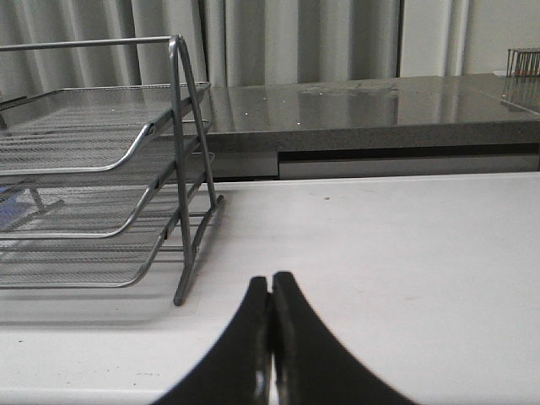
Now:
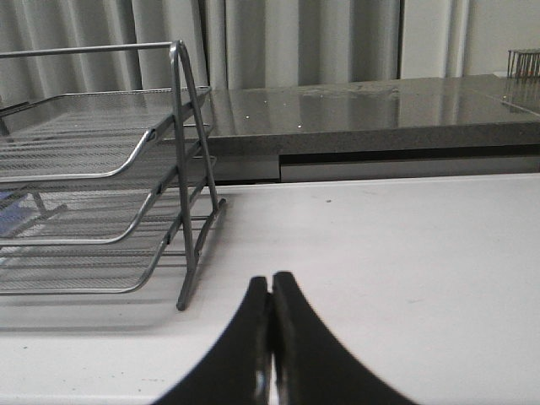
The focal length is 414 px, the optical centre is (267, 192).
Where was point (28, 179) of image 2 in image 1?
[25, 172]
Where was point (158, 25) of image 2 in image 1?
[157, 22]
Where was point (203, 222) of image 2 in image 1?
[201, 218]
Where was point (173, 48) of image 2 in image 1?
[172, 42]
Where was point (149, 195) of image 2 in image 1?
[147, 190]
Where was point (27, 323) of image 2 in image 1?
[23, 317]
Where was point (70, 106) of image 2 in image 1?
[68, 101]
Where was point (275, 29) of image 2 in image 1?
[275, 26]
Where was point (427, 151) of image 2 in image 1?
[426, 149]
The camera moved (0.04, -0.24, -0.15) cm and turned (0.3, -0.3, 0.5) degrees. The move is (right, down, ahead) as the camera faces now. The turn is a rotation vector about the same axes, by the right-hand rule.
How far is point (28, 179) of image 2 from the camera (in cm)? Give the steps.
In image 1: (25, 172)
Lens distortion: small
With the camera's turn undone = (25, 172) rotated by (-0.3, 0.3, -0.5) degrees = (28, 176)
Disparity in y = 176 - 179 = -3 px, too small to triangulate
Estimated depth ≈ 38.2 cm
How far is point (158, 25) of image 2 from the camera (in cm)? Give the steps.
In image 1: (157, 22)
Lens distortion: small
With the camera's turn undone = (157, 22) rotated by (-0.3, 0.3, -0.5) degrees = (158, 26)
Disparity in y = 26 - 25 = 1 px, too small to triangulate
Estimated depth ≈ 129.3 cm
